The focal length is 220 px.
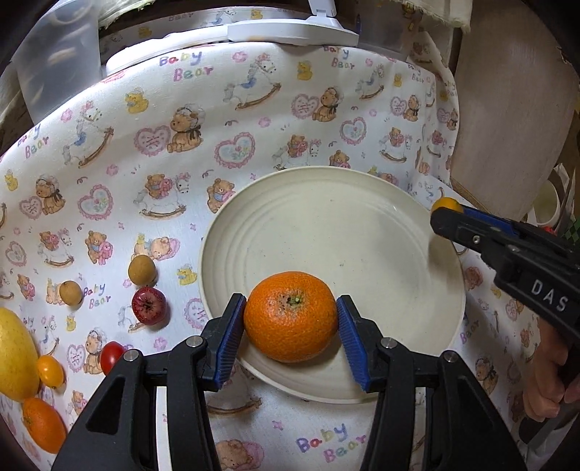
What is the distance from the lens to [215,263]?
14.7cm

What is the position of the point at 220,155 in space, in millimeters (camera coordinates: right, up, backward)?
(-58, 73, -173)

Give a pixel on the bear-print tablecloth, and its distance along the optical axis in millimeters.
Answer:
(181,144), 148 millimeters

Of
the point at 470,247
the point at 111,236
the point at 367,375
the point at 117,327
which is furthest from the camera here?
the point at 111,236

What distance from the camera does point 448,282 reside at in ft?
0.459

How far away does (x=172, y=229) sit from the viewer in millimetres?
182

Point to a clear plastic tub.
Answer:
(54,65)

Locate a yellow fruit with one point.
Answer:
[14,355]

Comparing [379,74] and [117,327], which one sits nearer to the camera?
[117,327]

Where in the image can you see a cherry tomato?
(110, 356)

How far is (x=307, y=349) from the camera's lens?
0.098 m

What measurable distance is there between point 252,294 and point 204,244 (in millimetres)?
56

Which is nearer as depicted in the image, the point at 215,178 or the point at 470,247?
the point at 470,247

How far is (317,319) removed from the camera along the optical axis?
0.099 m

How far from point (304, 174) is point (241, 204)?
0.069m

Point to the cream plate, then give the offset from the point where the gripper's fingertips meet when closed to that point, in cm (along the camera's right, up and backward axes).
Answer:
(326, 225), offset (3.2, 4.9, -5.7)

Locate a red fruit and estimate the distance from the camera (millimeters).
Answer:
(148,306), 122 millimeters

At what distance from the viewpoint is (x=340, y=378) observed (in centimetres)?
10.8

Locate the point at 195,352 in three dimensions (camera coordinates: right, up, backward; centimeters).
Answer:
(-3.3, -3.9, -6.7)

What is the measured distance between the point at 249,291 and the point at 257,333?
0.167 feet

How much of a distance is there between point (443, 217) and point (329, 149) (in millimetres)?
149

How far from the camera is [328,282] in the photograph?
155 mm

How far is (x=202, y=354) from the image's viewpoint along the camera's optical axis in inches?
2.74
